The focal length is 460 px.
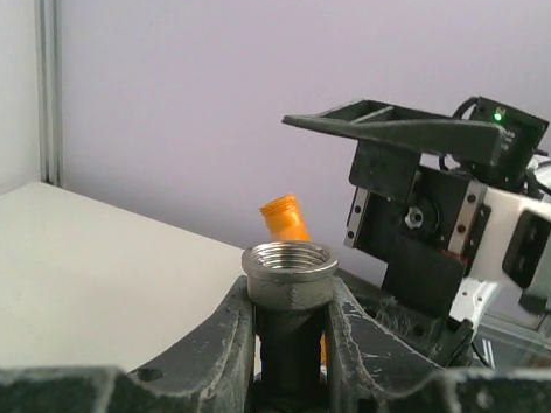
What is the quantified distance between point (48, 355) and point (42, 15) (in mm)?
617

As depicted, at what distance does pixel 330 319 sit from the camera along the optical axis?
0.107 m

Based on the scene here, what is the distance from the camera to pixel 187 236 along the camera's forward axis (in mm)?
863

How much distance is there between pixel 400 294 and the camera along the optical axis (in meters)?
0.303

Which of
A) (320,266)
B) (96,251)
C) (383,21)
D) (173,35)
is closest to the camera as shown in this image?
(320,266)

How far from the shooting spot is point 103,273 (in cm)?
71.1

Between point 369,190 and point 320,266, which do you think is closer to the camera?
point 320,266

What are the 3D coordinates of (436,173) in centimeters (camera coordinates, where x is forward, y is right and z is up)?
(29.9, 10.7, 2.2)

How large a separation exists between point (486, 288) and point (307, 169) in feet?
1.299

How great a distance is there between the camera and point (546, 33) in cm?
65.0

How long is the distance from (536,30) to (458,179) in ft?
1.671

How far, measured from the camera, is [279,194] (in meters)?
0.864

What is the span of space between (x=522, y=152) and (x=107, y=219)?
729 mm

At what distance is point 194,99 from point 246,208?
0.223 m

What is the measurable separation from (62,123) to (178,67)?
0.291 m

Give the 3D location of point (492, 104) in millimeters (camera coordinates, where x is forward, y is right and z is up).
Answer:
(326, 158, 74)

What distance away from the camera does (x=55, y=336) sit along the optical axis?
57.4 cm

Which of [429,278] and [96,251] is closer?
[429,278]

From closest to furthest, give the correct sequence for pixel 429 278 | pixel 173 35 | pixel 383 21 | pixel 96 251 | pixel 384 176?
1. pixel 429 278
2. pixel 384 176
3. pixel 383 21
4. pixel 96 251
5. pixel 173 35

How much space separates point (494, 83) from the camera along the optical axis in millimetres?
694

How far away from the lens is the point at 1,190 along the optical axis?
877 millimetres

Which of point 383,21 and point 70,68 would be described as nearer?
point 383,21

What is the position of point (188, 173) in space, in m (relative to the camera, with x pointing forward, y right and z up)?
(0.902, -0.169, 0.064)
